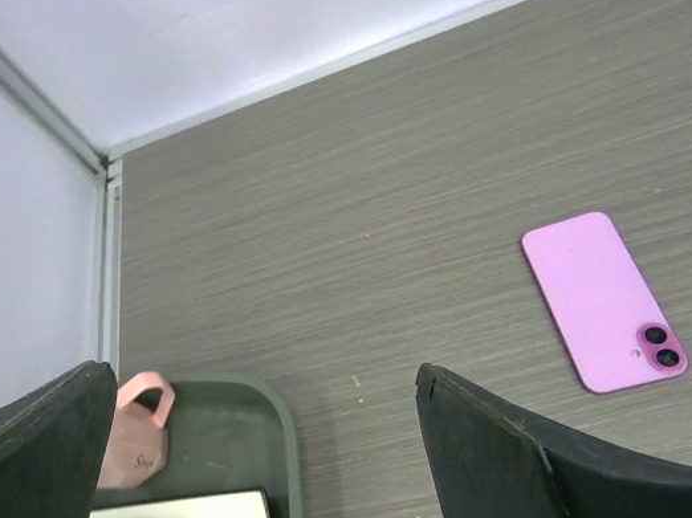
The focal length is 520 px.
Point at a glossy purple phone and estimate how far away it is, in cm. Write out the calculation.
Position in the image: (622, 342)
Opposite edges: (566, 220), (640, 383)
Apparent size = √((640 − 566)² + (383 − 220)²) = 179 px
Actual size ≈ 14.3 cm
Distance from the camera = focal length × actual size / apparent size = 520 × 14.3 / 179 = 41.5 cm
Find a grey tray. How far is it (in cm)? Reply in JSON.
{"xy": [232, 431], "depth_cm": 46.3}
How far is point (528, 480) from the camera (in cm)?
8.7
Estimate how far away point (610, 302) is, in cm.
39.9
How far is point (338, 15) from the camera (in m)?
0.575
